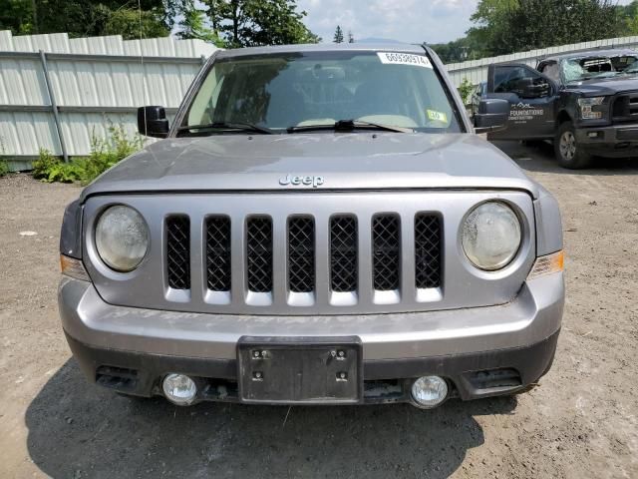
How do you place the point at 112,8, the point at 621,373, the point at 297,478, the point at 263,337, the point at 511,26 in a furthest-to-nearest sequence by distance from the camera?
the point at 511,26 → the point at 112,8 → the point at 621,373 → the point at 297,478 → the point at 263,337

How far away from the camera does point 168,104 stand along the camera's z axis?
9.55m

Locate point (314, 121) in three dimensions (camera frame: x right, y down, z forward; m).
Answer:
(-0.03, -0.66, 2.96)

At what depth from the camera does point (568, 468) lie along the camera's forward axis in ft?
7.25

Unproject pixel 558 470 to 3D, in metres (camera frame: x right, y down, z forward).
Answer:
(1.00, 0.96, 2.20)

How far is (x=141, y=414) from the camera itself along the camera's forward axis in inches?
104

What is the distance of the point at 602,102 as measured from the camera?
25.3ft

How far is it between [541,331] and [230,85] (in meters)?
2.41

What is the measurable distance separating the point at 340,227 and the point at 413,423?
1.17m

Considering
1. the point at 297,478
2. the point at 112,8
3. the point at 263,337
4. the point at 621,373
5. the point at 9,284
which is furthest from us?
the point at 112,8

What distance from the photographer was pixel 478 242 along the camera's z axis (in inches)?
75.3

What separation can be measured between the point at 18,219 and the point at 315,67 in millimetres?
5236

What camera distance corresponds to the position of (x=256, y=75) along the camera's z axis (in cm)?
336

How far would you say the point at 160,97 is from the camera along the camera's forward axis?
9484 millimetres

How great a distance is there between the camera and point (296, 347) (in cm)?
178

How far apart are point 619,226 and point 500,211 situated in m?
4.42

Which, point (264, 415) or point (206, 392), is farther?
point (264, 415)

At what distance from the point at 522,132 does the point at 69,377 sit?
27.8 ft

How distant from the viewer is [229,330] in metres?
1.84

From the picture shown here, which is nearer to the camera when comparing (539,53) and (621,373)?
(621,373)

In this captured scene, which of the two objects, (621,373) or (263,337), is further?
(621,373)

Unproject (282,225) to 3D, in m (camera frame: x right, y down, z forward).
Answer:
(-0.13, -0.05, 1.85)

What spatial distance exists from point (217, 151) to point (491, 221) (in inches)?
48.7
